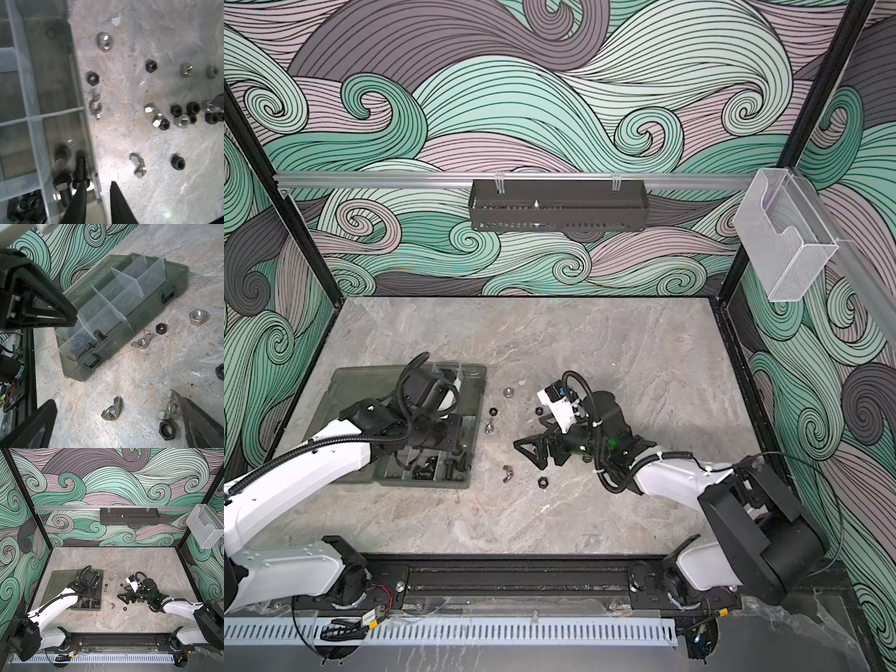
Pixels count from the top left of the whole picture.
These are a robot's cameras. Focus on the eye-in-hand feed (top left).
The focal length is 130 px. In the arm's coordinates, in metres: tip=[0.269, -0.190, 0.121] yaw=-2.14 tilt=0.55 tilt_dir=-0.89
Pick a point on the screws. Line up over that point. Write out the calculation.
Screws: at (64, 191)
Where the gripper would land: (84, 152)
Offset right in the picture ~ -0.030 m
Offset up in the picture ~ -0.046 m
Picture right, in the arm's axes = (cos(yaw), sin(yaw)) = (cos(-2.14), sin(-2.14)) = (-0.539, -0.842)
Picture up, in the arm's axes = (-sin(yaw), cos(yaw)) = (0.842, -0.539)
Move = offset right * picture right + offset up * picture up = -0.030 * (-0.539, -0.842) + (-0.046) * (0.842, -0.539) = (-0.023, 0.050) m
New position = tip + move = (0.269, -0.190) + (-0.023, 0.050) = (0.246, -0.140) m
Length of the move = sqrt((-0.023)**2 + 0.050**2) = 0.055 m
Lined up before moving (within 0.02 m)? 0.055 >= 0.02, so no
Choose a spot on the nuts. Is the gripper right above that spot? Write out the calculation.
Nuts: at (177, 114)
Where the gripper would land: (84, 152)
Offset right in the picture ~ 0.173 m
Offset up in the picture ~ 0.057 m
Picture right, in the arm's axes = (cos(yaw), sin(yaw)) = (cos(-2.14), sin(-2.14)) = (-0.539, -0.842)
Picture up, in the arm's axes = (-sin(yaw), cos(yaw)) = (0.842, -0.539)
Move = offset right * picture right + offset up * picture up = 0.173 * (-0.539, -0.842) + 0.057 * (0.842, -0.539) = (-0.045, -0.176) m
New position = tip + move = (0.269, -0.190) + (-0.045, -0.176) = (0.224, -0.366) m
Length of the move = sqrt((-0.045)**2 + (-0.176)**2) = 0.182 m
Lined up (within 0.02 m)? 0.182 >= 0.02, so no
